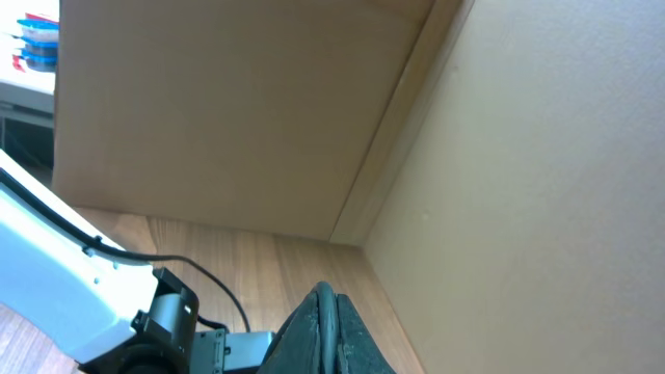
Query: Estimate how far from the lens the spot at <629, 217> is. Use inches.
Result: 16.6
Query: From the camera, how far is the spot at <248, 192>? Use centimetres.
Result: 85.1
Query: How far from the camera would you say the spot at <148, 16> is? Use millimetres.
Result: 626
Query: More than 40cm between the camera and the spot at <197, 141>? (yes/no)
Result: Yes.
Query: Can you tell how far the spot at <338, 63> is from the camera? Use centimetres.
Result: 76.2
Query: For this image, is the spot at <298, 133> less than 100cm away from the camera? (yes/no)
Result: Yes.
